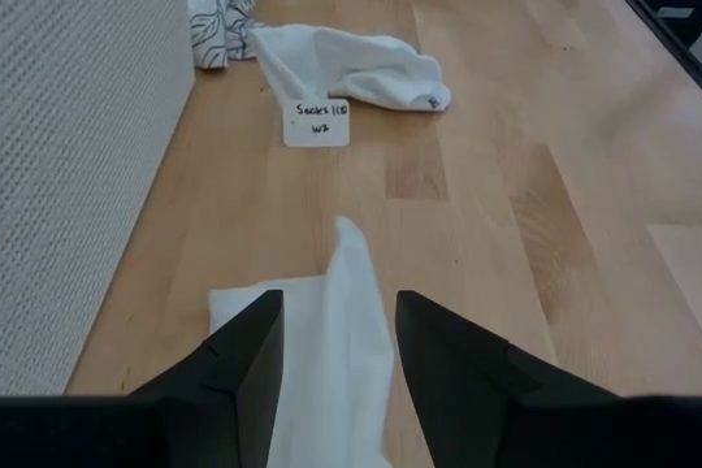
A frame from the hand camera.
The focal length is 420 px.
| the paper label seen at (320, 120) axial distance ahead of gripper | 227 mm |
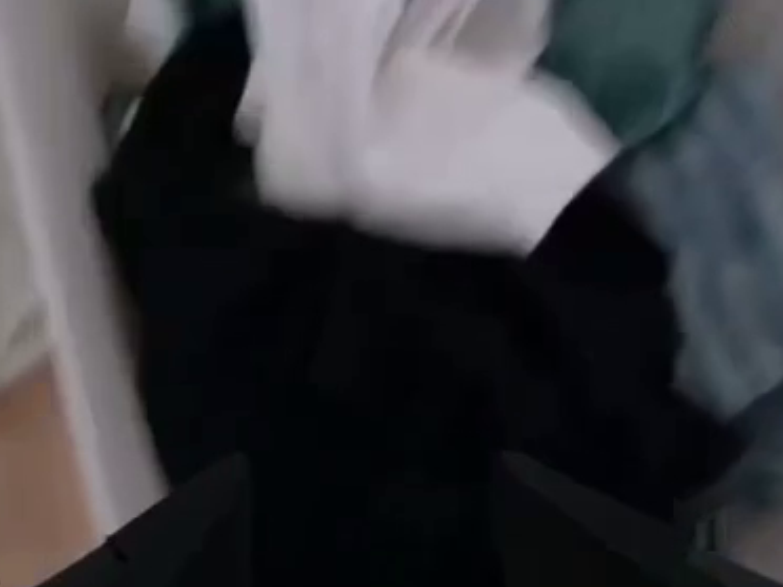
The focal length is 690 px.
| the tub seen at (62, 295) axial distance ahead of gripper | 83 mm |
